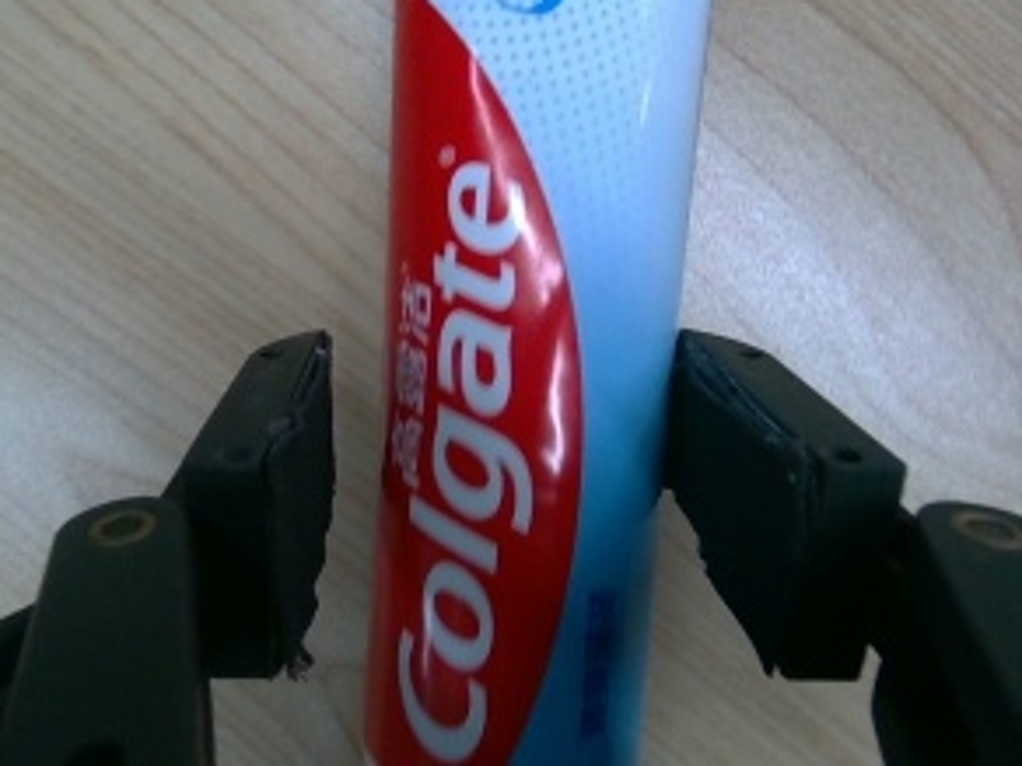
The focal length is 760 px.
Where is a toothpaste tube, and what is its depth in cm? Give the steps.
Position in the image: (554, 15)
Endpoints: (389, 339), (669, 351)
Size in pixels = √((669 - 389)² + (351 - 339)²) = 280 px
Actual size ≈ 3.1 cm
Depth = focal length × actual size / size in pixels = 760 × 3.1 / 280 = 8.4 cm
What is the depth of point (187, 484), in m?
0.07
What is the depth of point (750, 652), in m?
0.12
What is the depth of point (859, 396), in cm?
12.0
